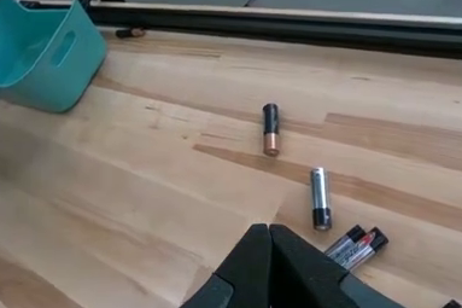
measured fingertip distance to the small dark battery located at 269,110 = 26 centimeters
